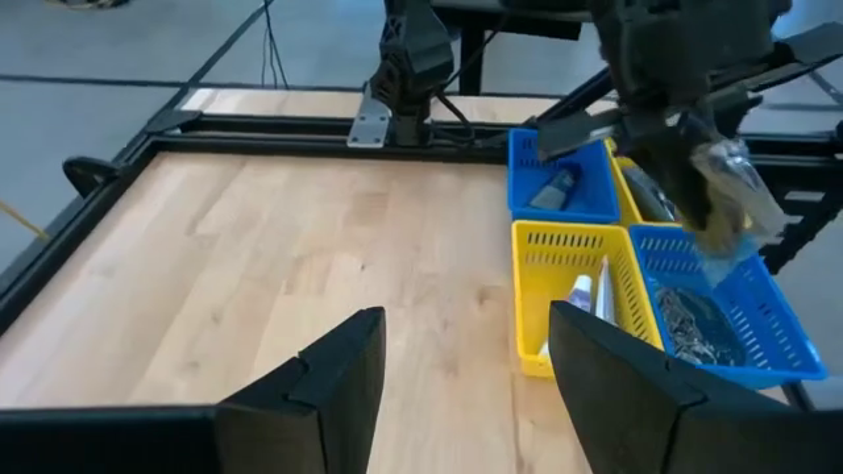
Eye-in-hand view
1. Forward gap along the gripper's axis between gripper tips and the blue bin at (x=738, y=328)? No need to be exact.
About 10 inches.
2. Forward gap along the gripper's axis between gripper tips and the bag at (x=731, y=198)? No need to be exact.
About 6 inches.
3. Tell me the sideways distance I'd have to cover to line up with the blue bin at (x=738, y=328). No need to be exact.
Right by 11 inches.
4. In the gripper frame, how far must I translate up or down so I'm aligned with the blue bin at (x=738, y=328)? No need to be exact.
Down by 6 inches.
